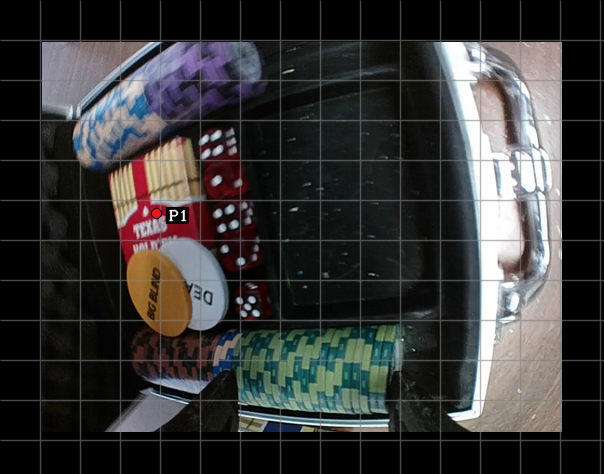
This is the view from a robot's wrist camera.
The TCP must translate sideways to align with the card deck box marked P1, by 7.8 cm to the left.
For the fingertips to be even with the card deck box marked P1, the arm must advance 5.4 cm.
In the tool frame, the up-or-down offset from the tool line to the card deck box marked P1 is 5.1 cm up.
